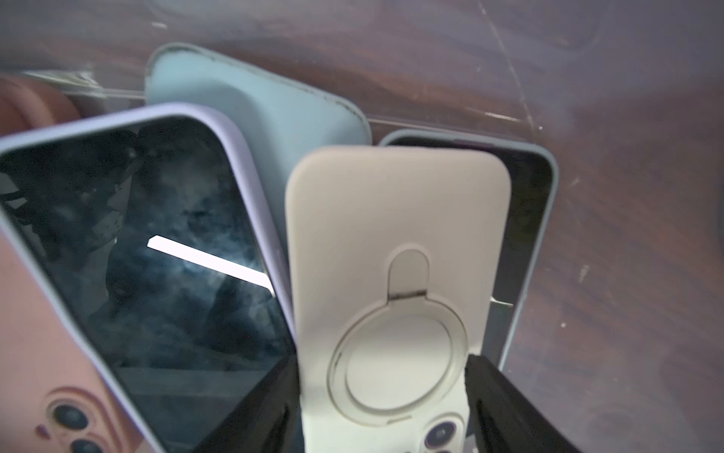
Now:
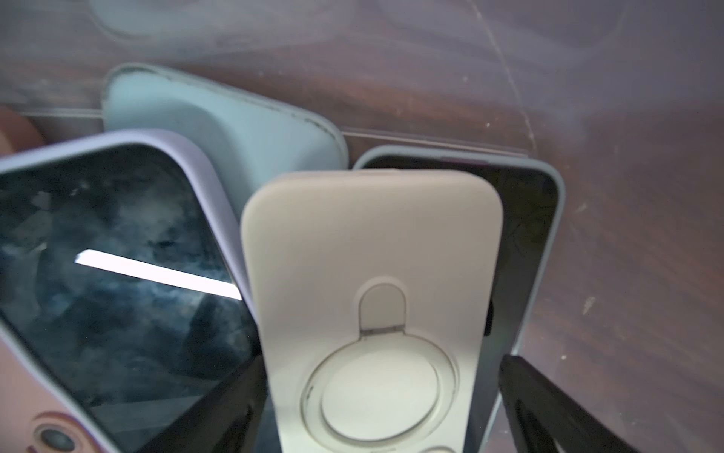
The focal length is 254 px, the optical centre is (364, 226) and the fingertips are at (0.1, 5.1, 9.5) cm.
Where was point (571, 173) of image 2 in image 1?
[563, 155]
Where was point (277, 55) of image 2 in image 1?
[311, 44]
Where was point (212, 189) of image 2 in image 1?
[246, 163]
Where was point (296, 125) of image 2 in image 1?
[327, 107]
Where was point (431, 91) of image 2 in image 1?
[444, 81]
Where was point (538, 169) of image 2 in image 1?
[535, 152]
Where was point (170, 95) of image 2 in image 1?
[211, 75]
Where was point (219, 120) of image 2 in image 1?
[255, 101]
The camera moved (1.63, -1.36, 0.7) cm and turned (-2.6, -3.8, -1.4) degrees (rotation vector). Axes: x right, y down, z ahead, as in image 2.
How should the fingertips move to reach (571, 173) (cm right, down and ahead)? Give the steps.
In image 1: (563, 155)
Lens distortion: small, but non-square pixels can throw off triangulation
Depth by eye ≈ 10.0 cm
Right of the camera = (x - centre x) × depth / focal length = (571 - 364) × 10.0 / 254 = 8.1 cm
Down from the camera = (y - centre y) × depth / focal length = (173 - 226) × 10.0 / 254 = -2.1 cm
From the fingertips = (right, down, depth) - fingertips = (8.1, -2.1, 10.0) - (0.1, 5.1, 9.5) = (8.0, -7.2, 0.5) cm
Between the fingers? no
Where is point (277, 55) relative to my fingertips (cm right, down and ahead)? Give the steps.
In image 1: (311, 44)
Lens distortion: small
With the camera's turn undone = (311, 44) rotated by (2.6, 3.8, 1.4) degrees = (332, 27)
Disparity in x = 332 - 277 = 55 px
Pixels from centre = 332 - 364 = -32 px
Depth = (focal length × move right - pixels from centre × move ahead) / disparity = (254 × 1.63 - (-32) × 0.7) / 55 = (414.02 - (-22.4)) / 55 = 436.42 / 55 = 7.9 cm
Right of the camera ≈ -2.7 cm
Down from the camera ≈ -5.0 cm
From the fingertips = (right, down, depth) - fingertips = (-2.7, -5.0, 7.9) - (0.1, 5.1, 9.5) = (-2.8, -10.1, -1.6) cm
Between the fingers? no
